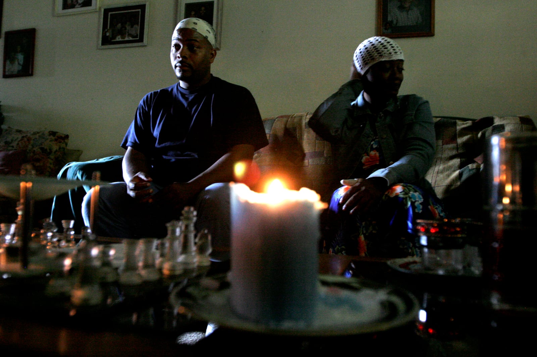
nearer the camera? the man in dark blue t-shirt located at 182,148 or pixel 313,35
man in dark blue t-shirt located at 182,148
Give an estimate of the distance between the woman wearing white crocheted cap located at 378,157 and the man in dark blue t-shirt located at 182,148. Use meters.
0.79
What is the depth value of the woman wearing white crocheted cap located at 378,157? Use meters.
2.03
Which of pixel 339,63 and pixel 524,143 is the camera farther from?
pixel 339,63
Range to pixel 446,64? Use meters.
2.56
what's the real distance pixel 446,64 to pixel 524,143
Use meters.
1.93
Pixel 339,63 from pixel 313,35, distance? Use meters.
0.23
